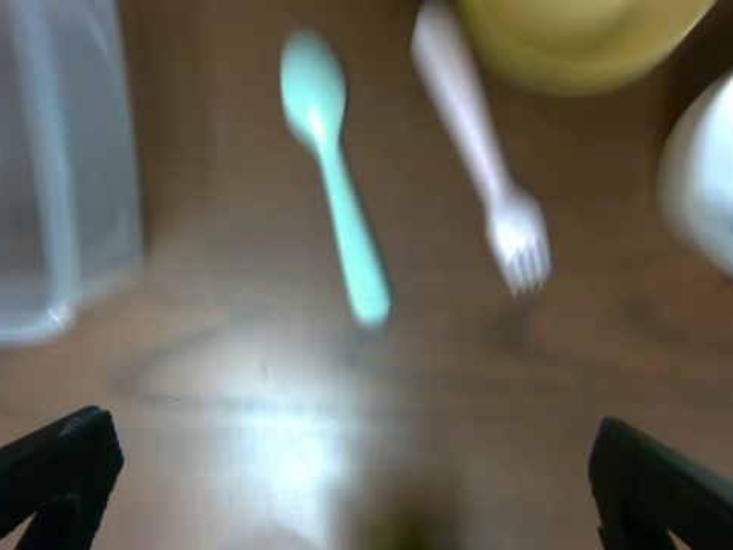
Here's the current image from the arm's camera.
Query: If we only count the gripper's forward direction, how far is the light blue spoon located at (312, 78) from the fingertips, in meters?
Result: 0.213m
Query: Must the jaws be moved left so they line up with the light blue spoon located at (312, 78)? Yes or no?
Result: Yes
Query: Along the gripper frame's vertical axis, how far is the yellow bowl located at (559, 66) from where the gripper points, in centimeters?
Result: Up by 6.3cm
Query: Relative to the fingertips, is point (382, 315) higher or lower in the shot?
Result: Higher
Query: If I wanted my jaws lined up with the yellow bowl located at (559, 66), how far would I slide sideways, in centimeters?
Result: Right by 10.8cm
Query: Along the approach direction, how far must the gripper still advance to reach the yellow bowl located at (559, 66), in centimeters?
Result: 20.3cm
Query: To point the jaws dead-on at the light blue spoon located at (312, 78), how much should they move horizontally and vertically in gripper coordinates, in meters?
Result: Left by 0.020m, up by 0.056m
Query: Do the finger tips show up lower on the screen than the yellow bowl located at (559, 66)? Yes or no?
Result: Yes
